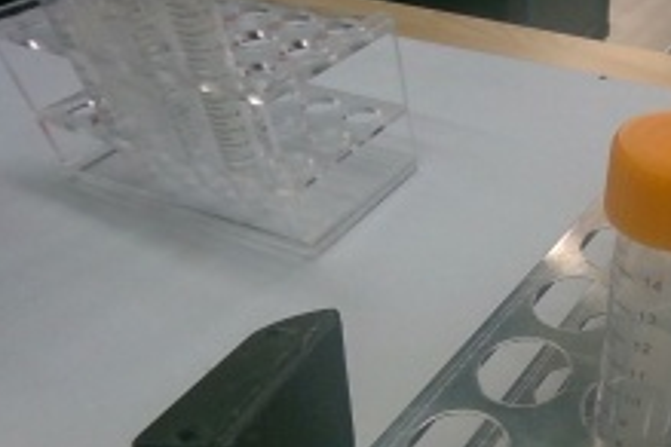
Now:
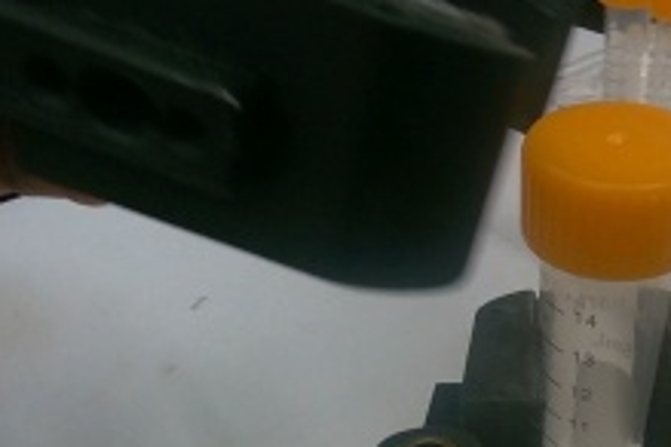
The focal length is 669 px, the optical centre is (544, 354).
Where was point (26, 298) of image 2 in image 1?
out of view
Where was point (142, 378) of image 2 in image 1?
out of view
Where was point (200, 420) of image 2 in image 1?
out of view
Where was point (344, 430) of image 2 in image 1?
out of view
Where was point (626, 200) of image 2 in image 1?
out of view
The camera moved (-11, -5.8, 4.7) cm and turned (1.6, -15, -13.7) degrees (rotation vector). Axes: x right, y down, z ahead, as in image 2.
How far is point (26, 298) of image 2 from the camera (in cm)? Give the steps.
Same point in image 1: out of view, so can't triangulate
Depth by eye ≈ 29.7 cm
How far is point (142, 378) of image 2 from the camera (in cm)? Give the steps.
Same point in image 1: out of view, so can't triangulate
Depth by eye ≈ 26.1 cm
